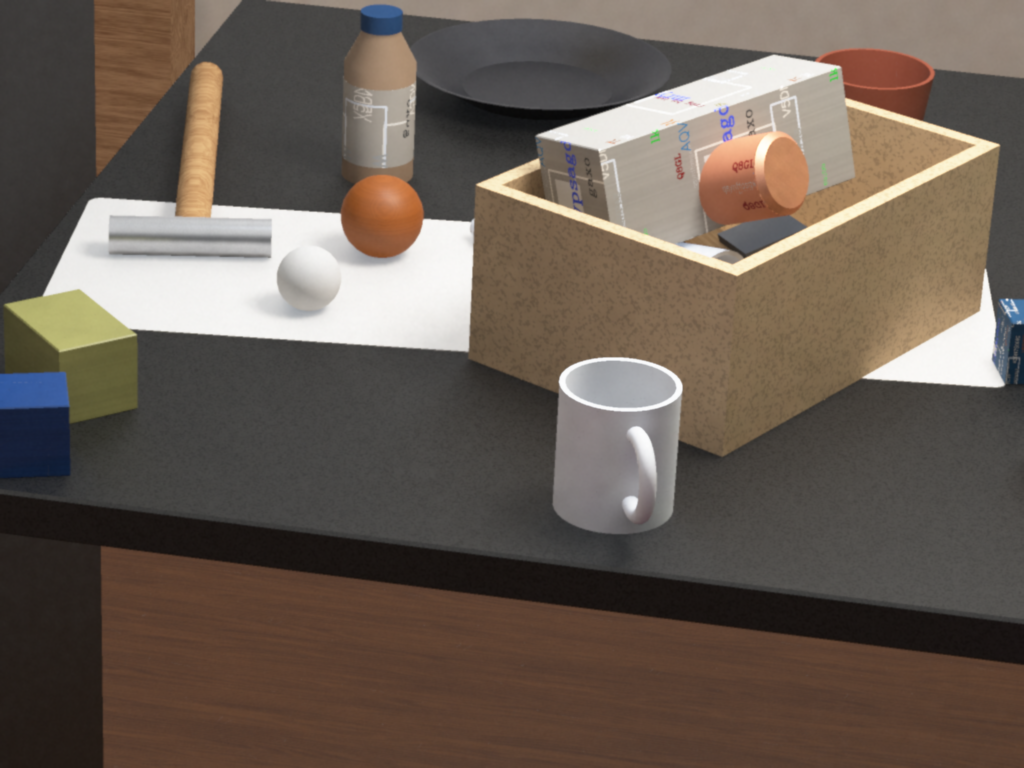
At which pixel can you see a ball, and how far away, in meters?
[382, 216], 2.145 meters

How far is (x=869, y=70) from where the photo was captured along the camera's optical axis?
7.606 ft

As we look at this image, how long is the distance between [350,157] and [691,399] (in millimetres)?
463

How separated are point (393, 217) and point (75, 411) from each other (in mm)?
312

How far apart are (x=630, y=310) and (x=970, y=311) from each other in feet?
1.00

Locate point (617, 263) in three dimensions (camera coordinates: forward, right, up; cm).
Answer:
(193.5, 6.4, 7.3)

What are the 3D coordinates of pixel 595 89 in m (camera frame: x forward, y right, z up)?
(2.491, 0.065, 0.230)

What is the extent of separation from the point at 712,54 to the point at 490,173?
0.33 metres

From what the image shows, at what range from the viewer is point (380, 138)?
7.487 feet

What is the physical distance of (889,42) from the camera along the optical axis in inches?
188.23

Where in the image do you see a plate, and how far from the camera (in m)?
[539, 67], 2.530 m

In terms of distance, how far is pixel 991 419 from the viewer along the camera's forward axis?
199.6cm

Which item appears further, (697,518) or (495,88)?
(495,88)

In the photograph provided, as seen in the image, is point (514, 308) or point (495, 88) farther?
point (495, 88)

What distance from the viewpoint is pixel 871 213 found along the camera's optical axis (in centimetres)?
198.5

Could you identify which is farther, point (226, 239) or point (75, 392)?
point (226, 239)

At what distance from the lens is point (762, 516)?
186.5 centimetres

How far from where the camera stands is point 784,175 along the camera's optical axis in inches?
78.03

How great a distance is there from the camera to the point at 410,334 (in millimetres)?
2070
